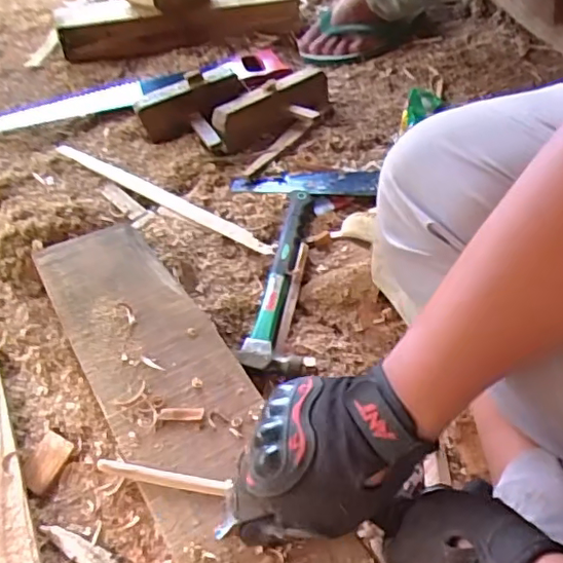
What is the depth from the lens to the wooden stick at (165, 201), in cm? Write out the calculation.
Edge pixels: (57, 146), (274, 252)
True size across the line of sight ≈ 30.4 cm
Apparent size = √((274 − 57)² + (252 − 146)²) = 242 px
Focal length ≈ 600 px
Distance from the camera = focal length × true size ÷ apparent size = 600 × 30.4 ÷ 242 = 75.4 cm
